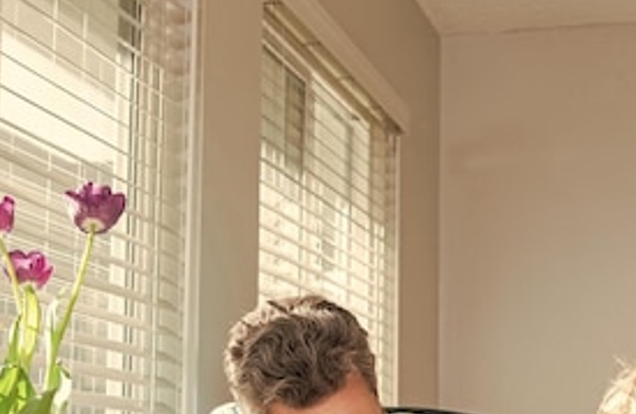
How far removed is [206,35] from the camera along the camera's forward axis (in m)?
2.55

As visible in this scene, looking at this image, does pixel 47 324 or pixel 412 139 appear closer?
pixel 47 324

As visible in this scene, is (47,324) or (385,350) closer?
(47,324)

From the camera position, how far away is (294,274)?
125 inches

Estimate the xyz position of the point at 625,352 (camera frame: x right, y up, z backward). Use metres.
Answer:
(0.96, -0.45, -4.21)

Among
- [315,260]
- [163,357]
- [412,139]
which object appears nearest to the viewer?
[163,357]

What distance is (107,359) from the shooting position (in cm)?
230

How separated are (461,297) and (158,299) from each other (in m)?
2.16

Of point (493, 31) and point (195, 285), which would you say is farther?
point (493, 31)

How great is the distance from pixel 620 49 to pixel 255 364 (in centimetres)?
282

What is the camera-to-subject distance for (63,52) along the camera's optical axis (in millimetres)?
2202

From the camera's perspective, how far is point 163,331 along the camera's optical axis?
2397 millimetres

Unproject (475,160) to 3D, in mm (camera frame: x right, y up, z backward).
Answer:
(515, 152, -4477)

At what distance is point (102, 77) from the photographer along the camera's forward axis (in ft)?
7.64

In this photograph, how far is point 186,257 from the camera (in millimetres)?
2453

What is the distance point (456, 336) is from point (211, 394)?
198 centimetres

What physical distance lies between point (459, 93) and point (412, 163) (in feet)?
1.60

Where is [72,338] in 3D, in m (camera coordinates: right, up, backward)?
(-0.37, -0.20, -2.08)

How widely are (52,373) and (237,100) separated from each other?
1.21m

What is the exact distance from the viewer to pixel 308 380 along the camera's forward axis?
6.02ft

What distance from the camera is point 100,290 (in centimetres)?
214

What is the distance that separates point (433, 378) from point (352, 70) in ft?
4.15

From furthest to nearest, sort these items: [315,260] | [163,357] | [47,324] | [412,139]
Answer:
[412,139]
[315,260]
[163,357]
[47,324]
